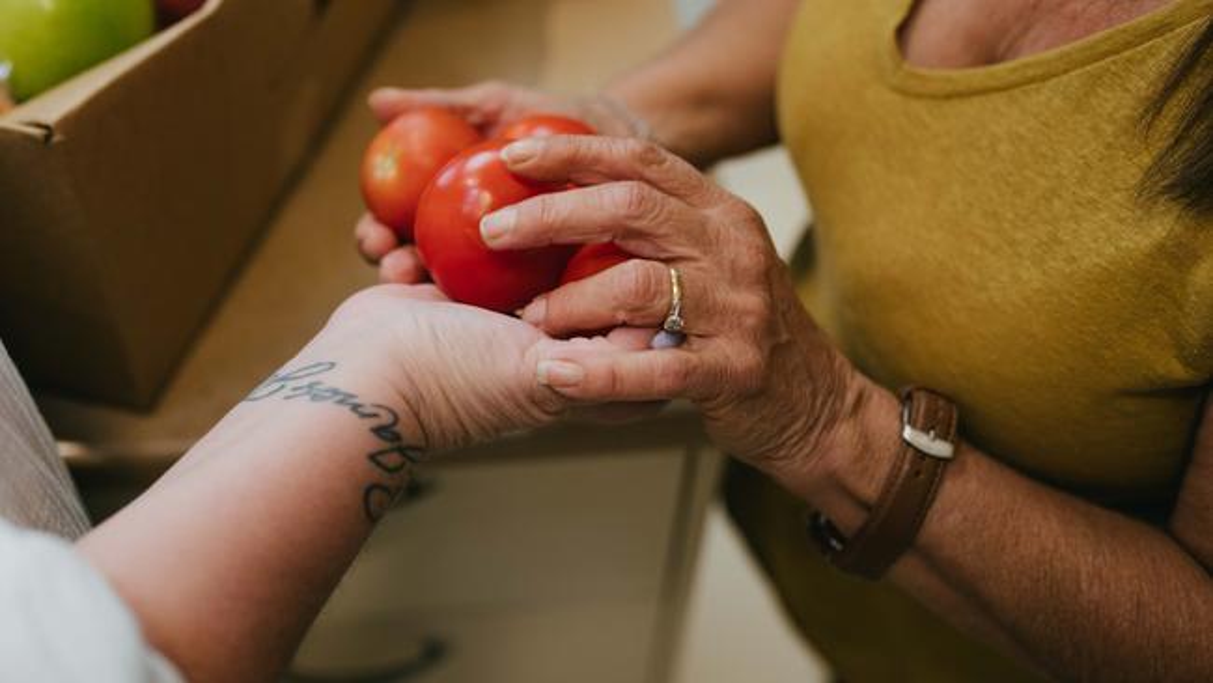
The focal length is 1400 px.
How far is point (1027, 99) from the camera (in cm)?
49.7
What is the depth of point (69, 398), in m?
0.575
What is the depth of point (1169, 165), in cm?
45.8
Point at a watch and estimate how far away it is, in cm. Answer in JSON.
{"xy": [898, 489], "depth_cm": 51.5}
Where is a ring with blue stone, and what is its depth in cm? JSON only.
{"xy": [672, 318], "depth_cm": 45.8}
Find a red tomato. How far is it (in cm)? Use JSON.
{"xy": [463, 239], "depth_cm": 48.5}
